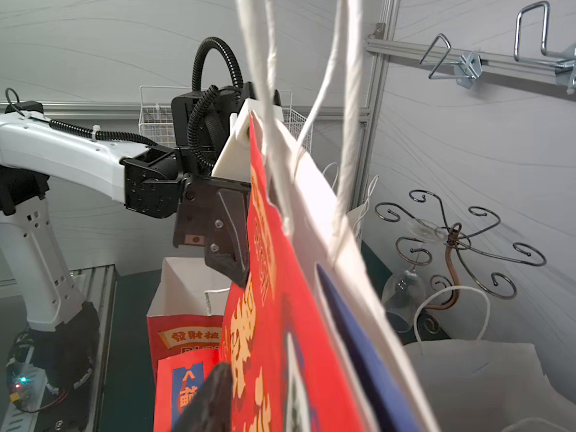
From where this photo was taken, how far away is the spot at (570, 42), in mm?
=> Roughly 487 mm from the viewpoint.
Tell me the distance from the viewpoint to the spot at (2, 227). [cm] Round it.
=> Maybe 45 cm.
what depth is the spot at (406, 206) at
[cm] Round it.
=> It's roughly 88 cm from the lens.
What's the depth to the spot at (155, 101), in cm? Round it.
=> Roughly 74 cm.
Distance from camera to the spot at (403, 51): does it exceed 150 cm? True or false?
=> False.
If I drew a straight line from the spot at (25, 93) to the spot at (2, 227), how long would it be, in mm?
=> Somewhere around 347 mm.
